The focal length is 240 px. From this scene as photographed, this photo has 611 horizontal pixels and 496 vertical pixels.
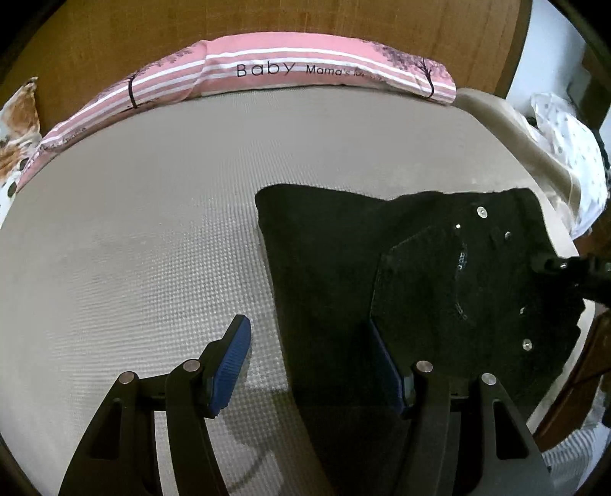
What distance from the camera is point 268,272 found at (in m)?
0.162

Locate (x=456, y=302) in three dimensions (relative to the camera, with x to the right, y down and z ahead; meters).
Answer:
(0.095, 0.029, 0.127)

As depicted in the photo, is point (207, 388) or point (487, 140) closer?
point (207, 388)

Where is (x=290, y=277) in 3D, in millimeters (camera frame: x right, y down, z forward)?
(-9, 11, 127)

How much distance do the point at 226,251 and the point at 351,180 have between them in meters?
0.135

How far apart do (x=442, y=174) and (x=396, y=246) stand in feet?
0.626

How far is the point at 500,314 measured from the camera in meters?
0.124

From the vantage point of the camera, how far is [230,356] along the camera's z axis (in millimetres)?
88

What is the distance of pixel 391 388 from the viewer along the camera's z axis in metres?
0.069

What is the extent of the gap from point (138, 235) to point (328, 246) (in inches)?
6.43

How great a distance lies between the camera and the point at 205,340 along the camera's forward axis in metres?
0.133

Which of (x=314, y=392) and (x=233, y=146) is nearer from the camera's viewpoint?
(x=314, y=392)

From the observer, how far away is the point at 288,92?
327 mm

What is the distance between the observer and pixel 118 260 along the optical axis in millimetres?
153

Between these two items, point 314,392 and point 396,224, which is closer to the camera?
point 314,392

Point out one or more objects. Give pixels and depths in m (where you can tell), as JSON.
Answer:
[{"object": "pink striped pillow", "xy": [305, 72], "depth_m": 0.313}, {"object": "wooden headboard", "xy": [305, 19]}, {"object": "black pants", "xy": [343, 267], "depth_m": 0.129}, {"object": "bare mattress", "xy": [145, 237], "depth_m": 0.167}]

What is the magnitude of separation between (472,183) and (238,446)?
1.219ft

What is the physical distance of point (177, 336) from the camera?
132mm
